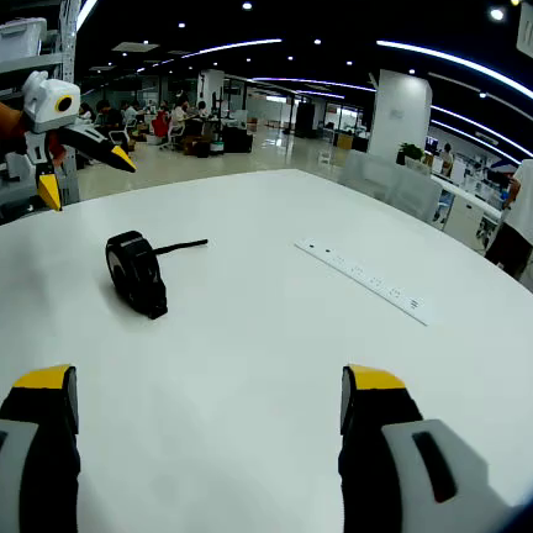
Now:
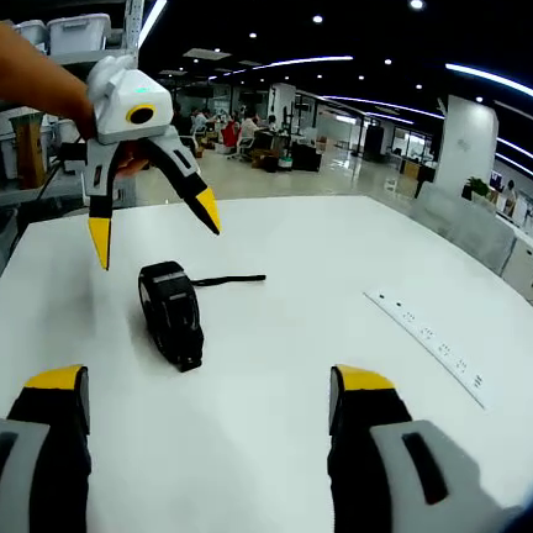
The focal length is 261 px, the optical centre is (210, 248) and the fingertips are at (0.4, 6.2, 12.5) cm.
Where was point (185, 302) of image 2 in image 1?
[148, 257]
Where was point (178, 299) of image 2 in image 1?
[142, 255]
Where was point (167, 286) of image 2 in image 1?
[132, 248]
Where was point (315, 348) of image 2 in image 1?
[265, 297]
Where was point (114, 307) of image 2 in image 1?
[85, 282]
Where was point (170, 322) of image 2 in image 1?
[138, 276]
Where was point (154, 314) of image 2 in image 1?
[124, 273]
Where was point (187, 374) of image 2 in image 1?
[156, 321]
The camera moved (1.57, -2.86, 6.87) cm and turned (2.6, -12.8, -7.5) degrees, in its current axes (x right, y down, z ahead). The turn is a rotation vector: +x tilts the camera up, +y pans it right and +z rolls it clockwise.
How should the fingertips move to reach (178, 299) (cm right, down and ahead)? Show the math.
In image 1: (142, 255)
Lens distortion: small
Without the rotation = (142, 255) rotated by (-2.6, 12.8, 7.5) degrees = (200, 262)
Parallax in y = 262 - 299 = -37 px
Pixels from centre = 262 - 248 = 14 px
Depth = (focal length * move down - pixels from centre * move ahead) / parallax = (261 * (-2.86) - 14 * 6.87) / (-37) = (-746.46 - 96.18) / (-37) = -842.64 / (-37) = 22.8 cm
Right of the camera = (x - centre x) * depth / focal length = (178 - 210) * 22.8 / 261 = -2.8 cm
Down from the camera = (y - centre y) * depth / focal length = (299 - 248) * 22.8 / 261 = 4.5 cm
From the fingertips = (right, down, depth) - fingertips = (-2.8, 4.5, 22.8) - (0.4, 6.2, 12.5) = (-3.2, -1.7, 10.3) cm
Would the fingertips close on that exact spot? no
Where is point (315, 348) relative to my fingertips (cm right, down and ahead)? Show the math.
In image 1: (265, 297)
Lens distortion: too large to triangulate
Estimated depth ≈ 27.4 cm
Right of the camera ≈ 12.3 cm
Down from the camera ≈ 11.8 cm
From the fingertips = (right, down, depth) - fingertips = (12.3, 11.8, 27.4) - (0.4, 6.2, 12.5) = (11.9, 5.6, 14.9) cm
Would the fingertips close on that exact spot? no
